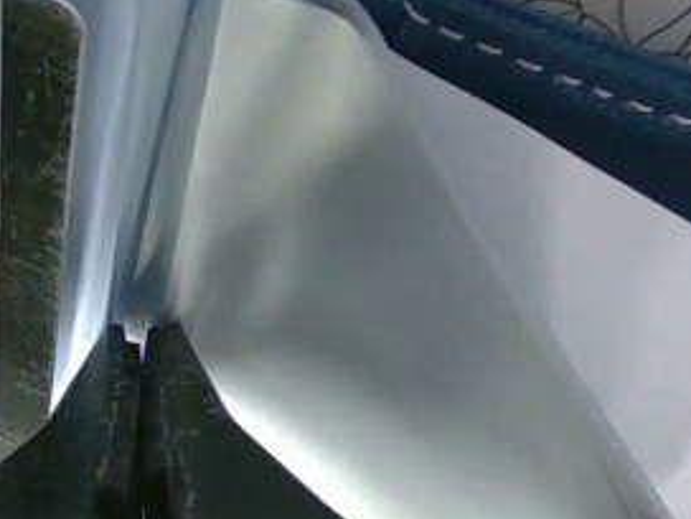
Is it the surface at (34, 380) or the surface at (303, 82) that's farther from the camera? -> The surface at (34, 380)
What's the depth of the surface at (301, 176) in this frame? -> 107 millimeters
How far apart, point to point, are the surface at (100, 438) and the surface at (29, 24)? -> 39 millimeters
